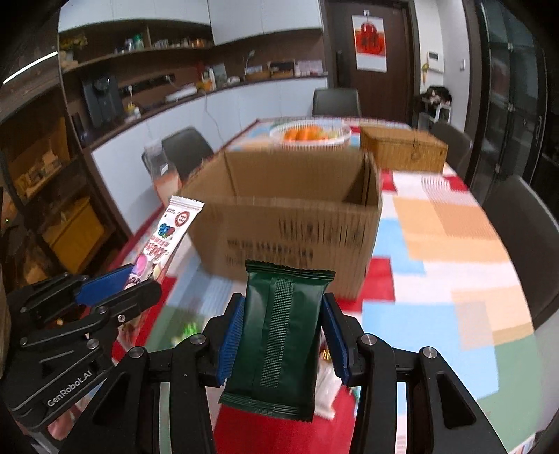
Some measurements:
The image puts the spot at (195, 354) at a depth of 67 mm.
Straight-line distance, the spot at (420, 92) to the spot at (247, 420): 2620 mm.
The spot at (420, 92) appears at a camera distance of 1478 mm.
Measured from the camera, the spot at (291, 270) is 120 mm away.
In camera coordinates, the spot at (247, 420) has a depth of 177 mm.
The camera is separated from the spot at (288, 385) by 92 mm.
